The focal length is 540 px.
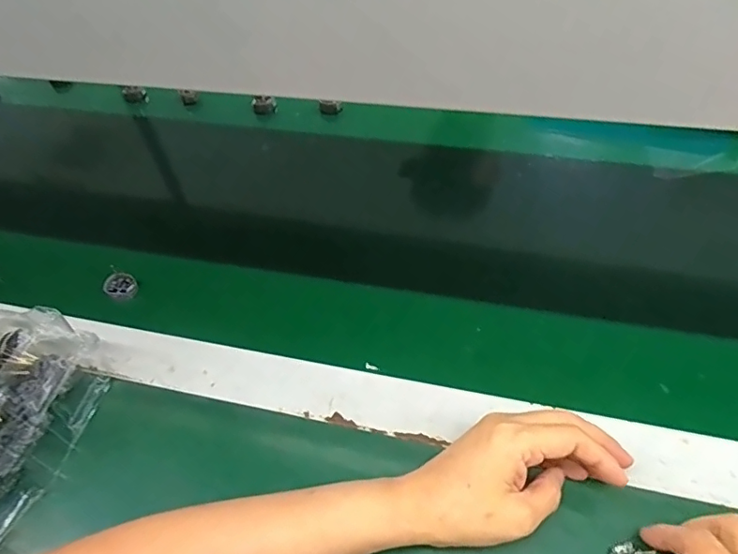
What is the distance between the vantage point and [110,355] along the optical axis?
46.8 centimetres

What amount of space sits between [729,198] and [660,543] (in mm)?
742

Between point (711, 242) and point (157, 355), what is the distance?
91.1 cm

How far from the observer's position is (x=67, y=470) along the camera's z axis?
413 mm

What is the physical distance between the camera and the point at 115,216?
4.310ft

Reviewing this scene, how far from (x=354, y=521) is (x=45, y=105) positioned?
0.831 metres

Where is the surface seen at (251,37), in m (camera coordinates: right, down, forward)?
(-0.058, -0.118, 0.268)

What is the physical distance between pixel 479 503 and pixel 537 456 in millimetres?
46

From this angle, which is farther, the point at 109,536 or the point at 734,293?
the point at 734,293

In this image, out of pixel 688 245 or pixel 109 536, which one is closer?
pixel 109 536

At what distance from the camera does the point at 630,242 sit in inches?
36.27

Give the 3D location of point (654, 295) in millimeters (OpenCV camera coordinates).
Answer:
(508, 34, 974)

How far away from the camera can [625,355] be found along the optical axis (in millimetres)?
471

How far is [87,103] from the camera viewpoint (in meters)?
0.893

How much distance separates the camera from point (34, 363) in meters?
0.426

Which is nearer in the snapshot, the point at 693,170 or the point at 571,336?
the point at 571,336

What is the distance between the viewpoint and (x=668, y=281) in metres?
0.966

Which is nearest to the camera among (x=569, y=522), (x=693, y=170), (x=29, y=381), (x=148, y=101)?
(x=569, y=522)

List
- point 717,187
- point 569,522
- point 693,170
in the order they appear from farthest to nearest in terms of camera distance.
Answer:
point 717,187 → point 693,170 → point 569,522

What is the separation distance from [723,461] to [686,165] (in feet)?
1.337

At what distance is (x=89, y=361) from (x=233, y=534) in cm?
21.9

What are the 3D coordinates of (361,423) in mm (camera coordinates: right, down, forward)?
(-6, 113, 416)

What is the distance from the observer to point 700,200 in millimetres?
904
